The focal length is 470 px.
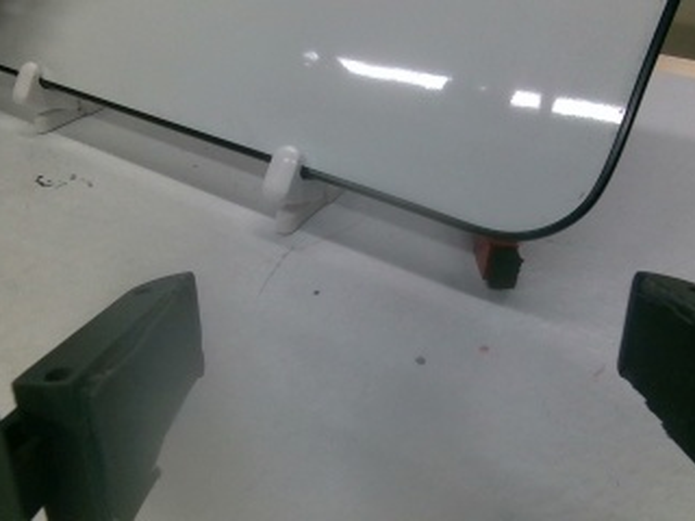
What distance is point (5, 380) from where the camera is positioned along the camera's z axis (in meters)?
0.150

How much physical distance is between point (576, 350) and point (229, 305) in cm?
12.1

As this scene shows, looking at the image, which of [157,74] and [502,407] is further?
[157,74]

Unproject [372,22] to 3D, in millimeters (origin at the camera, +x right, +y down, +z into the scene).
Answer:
(9, -88, 174)

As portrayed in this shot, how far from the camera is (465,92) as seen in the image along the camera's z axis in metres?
0.161

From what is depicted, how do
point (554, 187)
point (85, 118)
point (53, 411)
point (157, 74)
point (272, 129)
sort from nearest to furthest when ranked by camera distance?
point (53, 411) < point (554, 187) < point (272, 129) < point (157, 74) < point (85, 118)

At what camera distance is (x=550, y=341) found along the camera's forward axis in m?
0.157

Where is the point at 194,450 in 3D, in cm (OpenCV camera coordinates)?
(-4.3, 5.3, 13.4)

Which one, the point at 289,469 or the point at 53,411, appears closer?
the point at 53,411

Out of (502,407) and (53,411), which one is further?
(502,407)

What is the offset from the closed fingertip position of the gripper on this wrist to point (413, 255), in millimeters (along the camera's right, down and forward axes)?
(13, -9, 76)

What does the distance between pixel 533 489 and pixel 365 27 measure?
0.163m

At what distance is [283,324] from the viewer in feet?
0.539

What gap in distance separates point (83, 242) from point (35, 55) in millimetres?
127

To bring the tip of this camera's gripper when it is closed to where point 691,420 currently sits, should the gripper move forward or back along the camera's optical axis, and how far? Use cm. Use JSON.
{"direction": "back", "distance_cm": 3.5}

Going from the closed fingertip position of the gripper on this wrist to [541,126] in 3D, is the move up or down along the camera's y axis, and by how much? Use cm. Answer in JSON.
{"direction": "up", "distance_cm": 5.0}

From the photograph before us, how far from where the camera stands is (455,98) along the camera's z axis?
163 mm

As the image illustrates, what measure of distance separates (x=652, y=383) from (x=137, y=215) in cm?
19.7

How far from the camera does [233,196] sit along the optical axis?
0.716 feet

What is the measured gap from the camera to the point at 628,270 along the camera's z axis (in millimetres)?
180

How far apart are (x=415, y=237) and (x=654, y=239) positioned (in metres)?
0.101

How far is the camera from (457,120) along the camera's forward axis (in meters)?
0.163

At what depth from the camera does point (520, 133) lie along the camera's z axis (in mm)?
155

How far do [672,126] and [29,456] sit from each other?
12.43 inches

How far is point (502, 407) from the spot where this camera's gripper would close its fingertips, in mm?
58

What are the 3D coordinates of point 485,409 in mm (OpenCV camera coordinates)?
(42, 45, 140)

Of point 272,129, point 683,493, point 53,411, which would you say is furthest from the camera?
point 272,129
